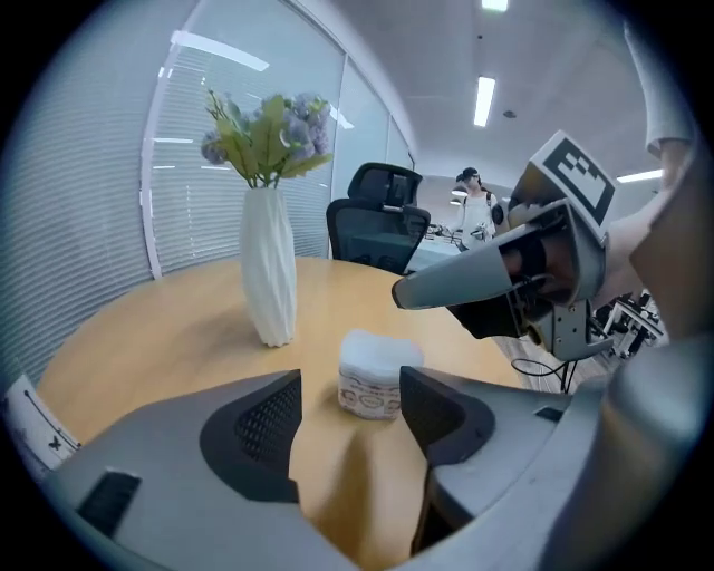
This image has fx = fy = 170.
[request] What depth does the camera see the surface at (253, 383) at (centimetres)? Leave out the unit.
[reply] 6.5
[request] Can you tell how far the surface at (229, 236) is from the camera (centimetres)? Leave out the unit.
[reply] 66.4
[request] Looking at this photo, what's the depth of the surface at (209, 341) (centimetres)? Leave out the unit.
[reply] 21.0
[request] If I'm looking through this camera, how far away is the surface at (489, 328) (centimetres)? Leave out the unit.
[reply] 13.2
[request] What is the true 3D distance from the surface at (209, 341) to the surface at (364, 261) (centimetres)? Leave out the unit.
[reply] 73.3
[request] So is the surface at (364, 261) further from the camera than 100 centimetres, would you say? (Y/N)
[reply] N
